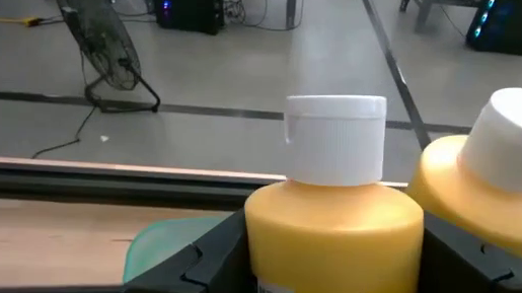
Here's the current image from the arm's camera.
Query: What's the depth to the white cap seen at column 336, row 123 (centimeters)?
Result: 7.9
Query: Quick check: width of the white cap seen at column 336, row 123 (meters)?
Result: 0.025
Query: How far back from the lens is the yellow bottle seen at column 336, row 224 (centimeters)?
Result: 7.3
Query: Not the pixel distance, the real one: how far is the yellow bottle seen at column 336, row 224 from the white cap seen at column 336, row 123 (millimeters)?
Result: 24
